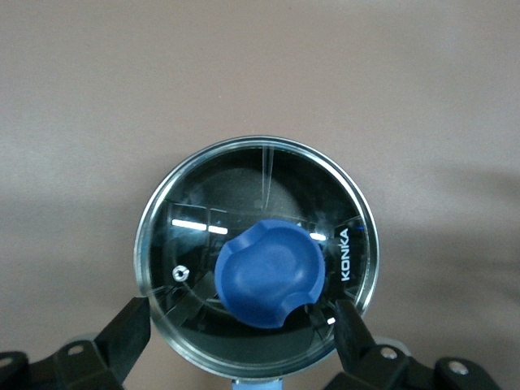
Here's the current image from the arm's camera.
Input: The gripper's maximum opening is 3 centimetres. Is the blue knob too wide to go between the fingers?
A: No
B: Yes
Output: B
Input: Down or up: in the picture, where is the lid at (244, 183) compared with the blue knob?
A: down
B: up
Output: B
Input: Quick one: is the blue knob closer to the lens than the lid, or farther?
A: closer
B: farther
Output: A
